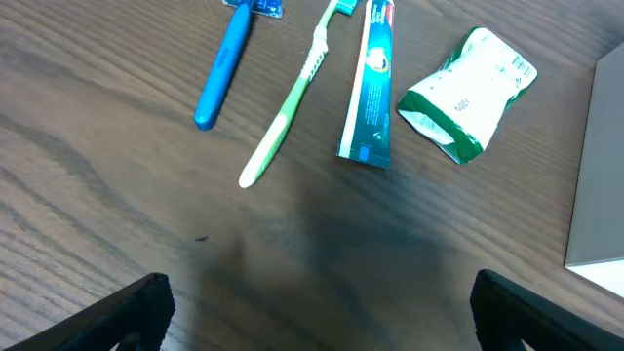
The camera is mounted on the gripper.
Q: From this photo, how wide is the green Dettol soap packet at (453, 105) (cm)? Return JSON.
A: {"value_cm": 4.6}
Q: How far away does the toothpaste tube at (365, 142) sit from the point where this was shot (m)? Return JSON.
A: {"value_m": 0.191}
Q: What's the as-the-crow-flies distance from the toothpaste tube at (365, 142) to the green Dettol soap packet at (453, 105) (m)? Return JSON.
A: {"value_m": 0.055}
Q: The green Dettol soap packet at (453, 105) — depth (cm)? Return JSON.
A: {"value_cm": 18.3}
